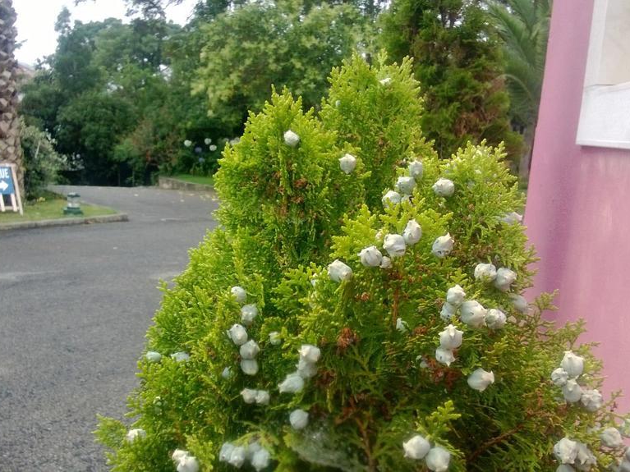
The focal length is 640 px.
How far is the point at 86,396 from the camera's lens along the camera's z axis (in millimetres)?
4620

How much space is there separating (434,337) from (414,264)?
0.18 meters

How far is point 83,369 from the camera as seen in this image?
5.13m

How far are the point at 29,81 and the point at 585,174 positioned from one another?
33.9 meters

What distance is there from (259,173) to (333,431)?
2.30 feet

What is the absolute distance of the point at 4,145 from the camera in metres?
12.9

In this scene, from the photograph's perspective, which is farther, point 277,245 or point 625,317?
point 625,317

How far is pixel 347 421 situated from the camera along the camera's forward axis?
150 cm

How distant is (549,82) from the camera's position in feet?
12.7

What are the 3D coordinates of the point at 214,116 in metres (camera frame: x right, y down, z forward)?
(-3.70, -4.40, 23.49)

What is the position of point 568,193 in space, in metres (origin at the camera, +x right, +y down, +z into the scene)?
(1.37, -0.23, 3.47)

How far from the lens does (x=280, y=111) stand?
5.70 feet

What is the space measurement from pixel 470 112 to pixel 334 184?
652 cm

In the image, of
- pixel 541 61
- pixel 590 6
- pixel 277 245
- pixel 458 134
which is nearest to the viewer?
pixel 277 245

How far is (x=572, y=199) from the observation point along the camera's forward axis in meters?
3.42

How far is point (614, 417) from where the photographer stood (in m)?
1.64

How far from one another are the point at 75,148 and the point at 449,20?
28.2 metres

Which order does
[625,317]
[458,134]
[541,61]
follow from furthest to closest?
1. [541,61]
2. [458,134]
3. [625,317]

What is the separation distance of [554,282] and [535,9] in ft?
54.0

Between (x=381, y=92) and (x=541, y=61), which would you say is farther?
(x=541, y=61)

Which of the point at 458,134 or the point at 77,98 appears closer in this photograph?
the point at 458,134

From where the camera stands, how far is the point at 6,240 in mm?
10660

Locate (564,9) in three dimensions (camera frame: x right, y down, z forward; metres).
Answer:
(1.46, -1.33, 3.76)
